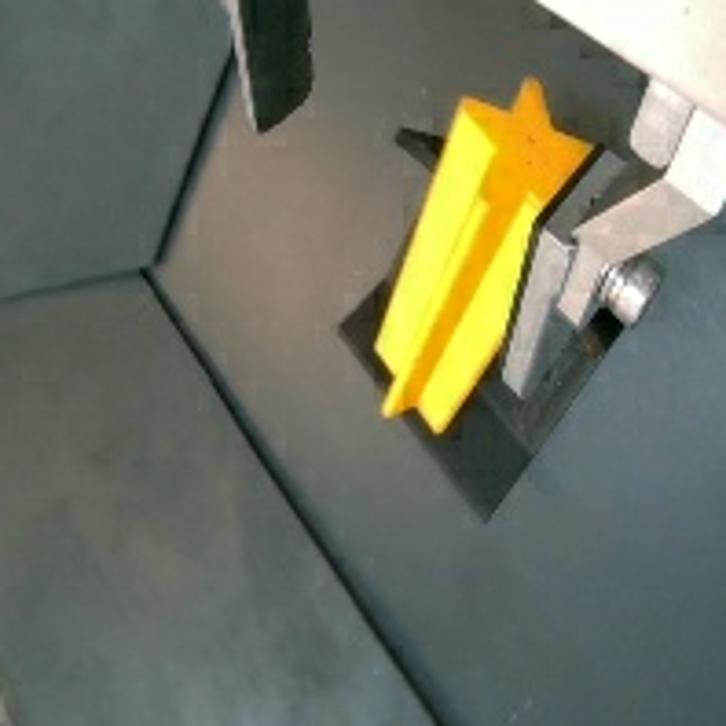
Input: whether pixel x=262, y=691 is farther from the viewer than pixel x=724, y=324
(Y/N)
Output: Y
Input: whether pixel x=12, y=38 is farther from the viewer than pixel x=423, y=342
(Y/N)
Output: Y
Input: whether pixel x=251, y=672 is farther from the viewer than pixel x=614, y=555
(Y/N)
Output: Y
